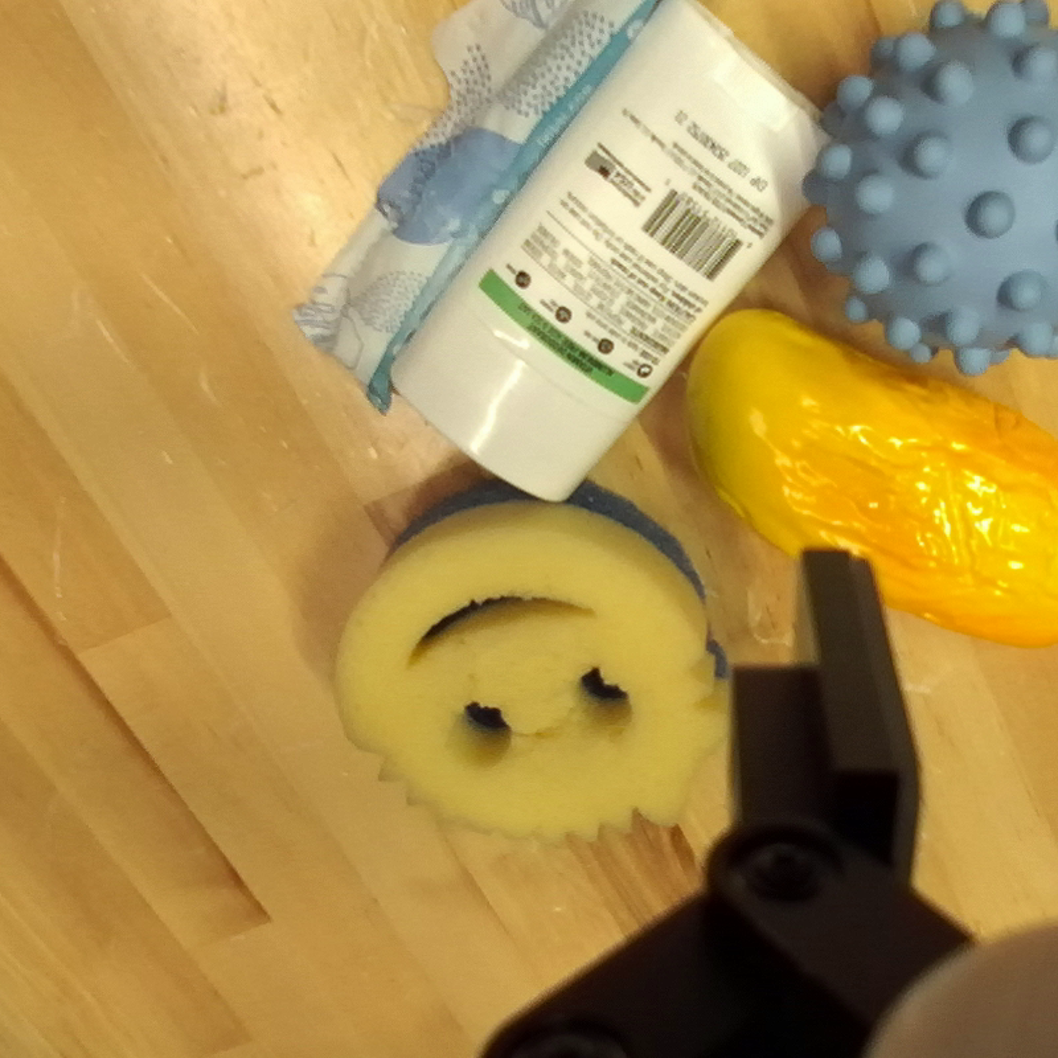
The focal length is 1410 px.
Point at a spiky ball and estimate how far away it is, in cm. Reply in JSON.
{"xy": [996, 159], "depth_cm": 27.4}
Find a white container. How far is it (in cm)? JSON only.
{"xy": [652, 213], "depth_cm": 32.0}
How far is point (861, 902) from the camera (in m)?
0.100
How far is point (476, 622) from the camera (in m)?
0.372
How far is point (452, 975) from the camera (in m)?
0.475
